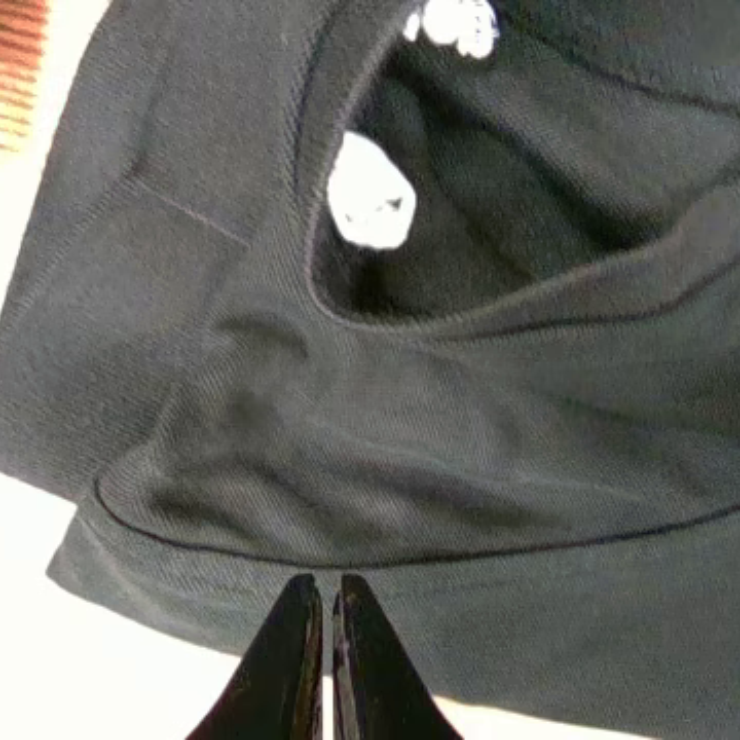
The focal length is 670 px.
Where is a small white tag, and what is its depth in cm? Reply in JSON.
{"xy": [371, 194], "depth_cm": 10.9}
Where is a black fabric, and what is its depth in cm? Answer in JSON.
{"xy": [609, 414], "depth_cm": 14.1}
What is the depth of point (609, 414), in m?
0.141
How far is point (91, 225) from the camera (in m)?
0.140
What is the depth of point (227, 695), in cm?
6.2
